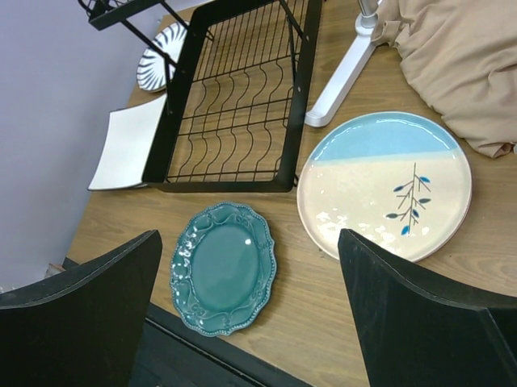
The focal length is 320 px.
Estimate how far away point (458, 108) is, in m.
0.373
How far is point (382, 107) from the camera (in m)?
0.452
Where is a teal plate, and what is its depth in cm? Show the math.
Position in the image: (223, 266)
Endpoints: (223, 202), (223, 334)
Span in pixels = 334 - 202 = 132 px
Real span ~ 19.8 cm
Depth = focal length * real span / span in pixels = 320 * 19.8 / 132 = 48.0 cm
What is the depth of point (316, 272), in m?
0.427
